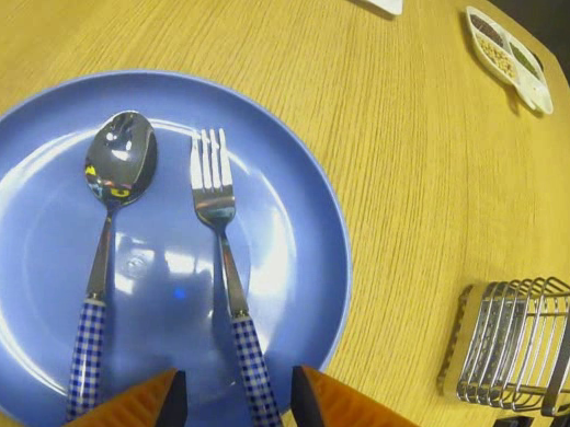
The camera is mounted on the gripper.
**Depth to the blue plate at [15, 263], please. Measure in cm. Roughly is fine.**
Roughly 13 cm

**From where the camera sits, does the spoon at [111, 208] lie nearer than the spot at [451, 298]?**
Yes

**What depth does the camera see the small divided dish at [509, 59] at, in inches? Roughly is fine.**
Roughly 14 in

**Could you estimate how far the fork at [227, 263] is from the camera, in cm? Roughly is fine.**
Roughly 17 cm

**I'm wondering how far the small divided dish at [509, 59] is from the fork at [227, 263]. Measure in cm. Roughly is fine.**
Roughly 45 cm

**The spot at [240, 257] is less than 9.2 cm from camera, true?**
No

